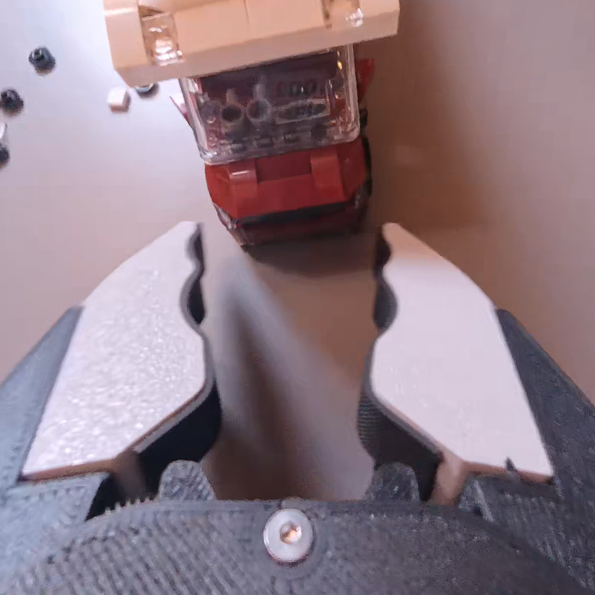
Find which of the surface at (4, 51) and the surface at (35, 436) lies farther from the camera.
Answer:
The surface at (4, 51).
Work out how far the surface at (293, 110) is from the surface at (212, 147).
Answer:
26 millimetres.
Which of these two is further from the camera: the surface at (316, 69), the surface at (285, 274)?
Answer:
The surface at (285, 274).
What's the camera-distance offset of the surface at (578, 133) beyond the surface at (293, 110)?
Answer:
40 millimetres.
